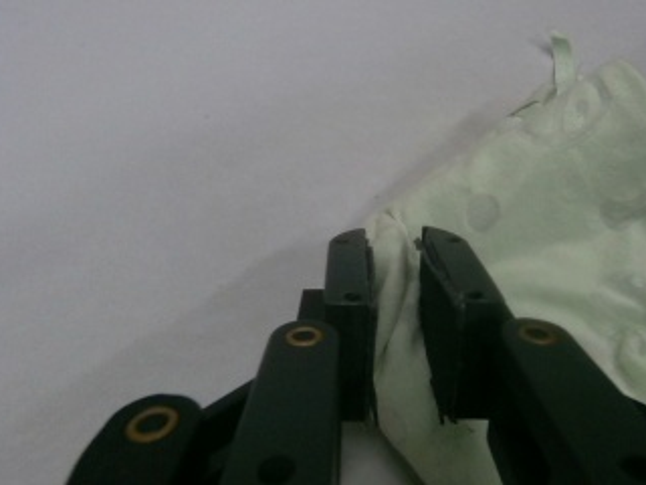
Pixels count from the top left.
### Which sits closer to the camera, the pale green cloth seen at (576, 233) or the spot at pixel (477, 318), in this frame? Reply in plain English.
Comparing the pale green cloth seen at (576, 233) with the spot at pixel (477, 318), the nearer to the camera is the spot at pixel (477, 318).

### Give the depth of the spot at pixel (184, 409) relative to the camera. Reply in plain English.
The spot at pixel (184, 409) sits 62 mm from the camera.

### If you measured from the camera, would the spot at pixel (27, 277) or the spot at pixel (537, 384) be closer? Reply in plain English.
Measured from the camera, the closer of the spot at pixel (27, 277) and the spot at pixel (537, 384) is the spot at pixel (537, 384).

